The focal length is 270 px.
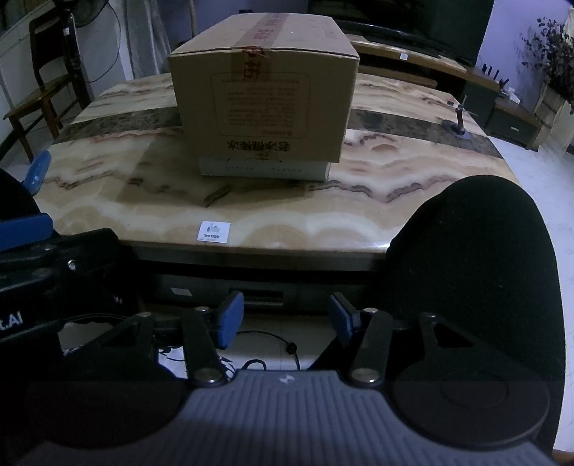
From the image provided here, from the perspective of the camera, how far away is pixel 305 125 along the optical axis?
1.207 ft

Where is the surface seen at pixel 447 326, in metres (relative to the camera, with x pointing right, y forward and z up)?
(0.055, 0.077, -0.032)

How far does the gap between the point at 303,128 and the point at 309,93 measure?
0.060 metres

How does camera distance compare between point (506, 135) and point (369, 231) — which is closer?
point (369, 231)

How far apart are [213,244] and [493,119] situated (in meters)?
2.015

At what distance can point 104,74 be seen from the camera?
3.669ft

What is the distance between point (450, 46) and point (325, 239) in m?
1.750

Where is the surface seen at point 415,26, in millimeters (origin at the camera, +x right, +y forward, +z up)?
(765, 1101, 1255)

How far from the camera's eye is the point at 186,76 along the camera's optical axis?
0.977 feet

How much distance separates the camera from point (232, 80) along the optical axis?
1.010 ft

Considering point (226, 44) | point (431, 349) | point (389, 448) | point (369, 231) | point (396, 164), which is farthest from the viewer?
point (396, 164)

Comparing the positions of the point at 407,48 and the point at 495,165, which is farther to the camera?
the point at 407,48

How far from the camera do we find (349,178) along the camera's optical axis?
487 mm

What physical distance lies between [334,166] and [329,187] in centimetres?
6.4

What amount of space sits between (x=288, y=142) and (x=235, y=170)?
4.60 inches

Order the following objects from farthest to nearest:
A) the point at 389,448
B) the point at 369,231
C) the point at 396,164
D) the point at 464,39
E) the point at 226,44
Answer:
the point at 464,39 > the point at 396,164 > the point at 369,231 > the point at 226,44 > the point at 389,448

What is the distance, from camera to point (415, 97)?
78.2 cm

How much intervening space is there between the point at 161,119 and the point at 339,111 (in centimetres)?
49.1

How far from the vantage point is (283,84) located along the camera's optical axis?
1.024ft

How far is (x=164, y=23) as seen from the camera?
1.213 m

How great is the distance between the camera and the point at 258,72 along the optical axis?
298mm

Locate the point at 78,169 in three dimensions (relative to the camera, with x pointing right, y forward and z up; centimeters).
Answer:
(-50.8, 49.0, 16.1)

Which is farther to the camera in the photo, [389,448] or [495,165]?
[495,165]
